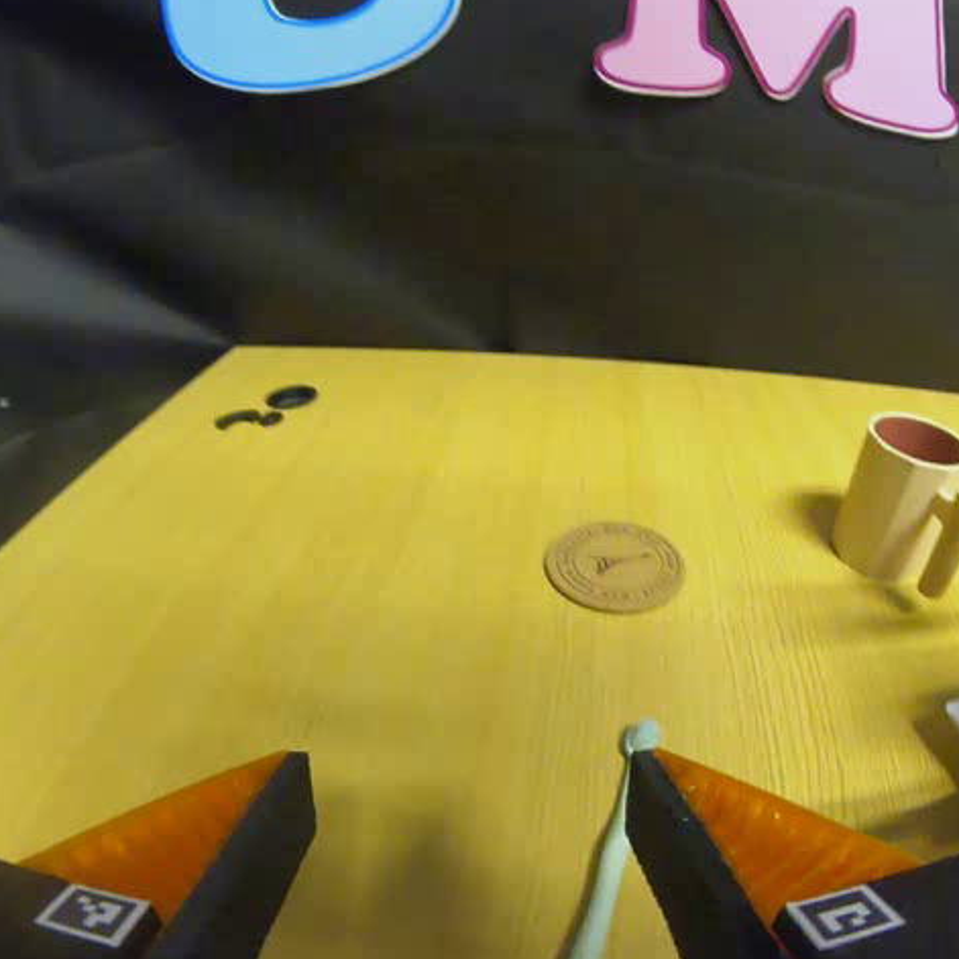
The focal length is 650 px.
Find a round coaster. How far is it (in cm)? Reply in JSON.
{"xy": [613, 565], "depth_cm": 39.5}
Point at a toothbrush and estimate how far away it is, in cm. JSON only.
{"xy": [599, 878], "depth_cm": 21.3}
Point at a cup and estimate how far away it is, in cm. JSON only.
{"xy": [905, 501], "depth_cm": 33.8}
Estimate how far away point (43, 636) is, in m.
0.328
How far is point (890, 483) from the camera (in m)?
0.343
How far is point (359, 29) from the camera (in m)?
0.433
